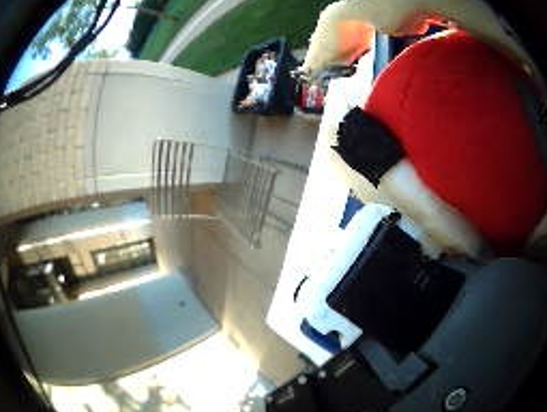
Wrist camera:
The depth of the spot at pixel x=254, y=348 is 189.3 centimetres.
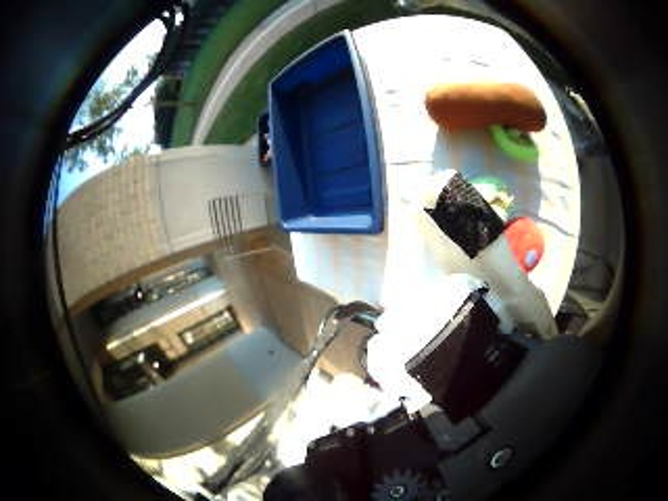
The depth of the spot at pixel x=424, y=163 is 22.6 centimetres.
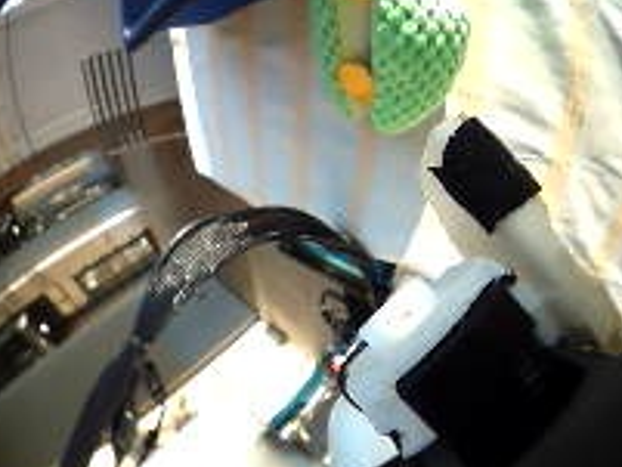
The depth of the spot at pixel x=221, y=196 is 212.4 centimetres.
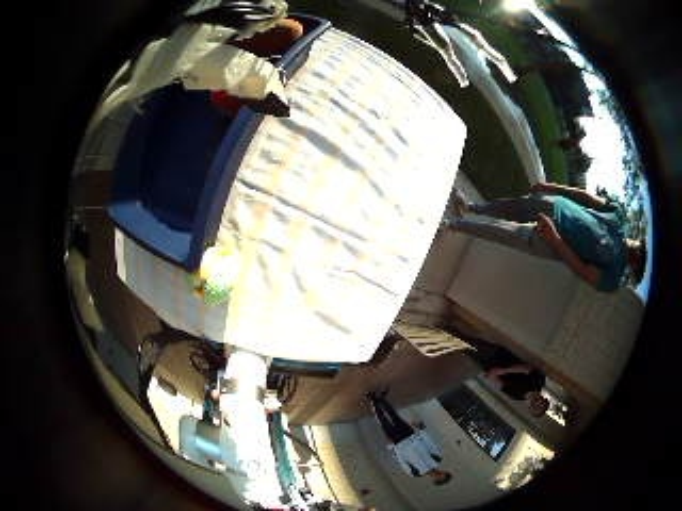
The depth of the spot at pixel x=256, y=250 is 23.1 centimetres.
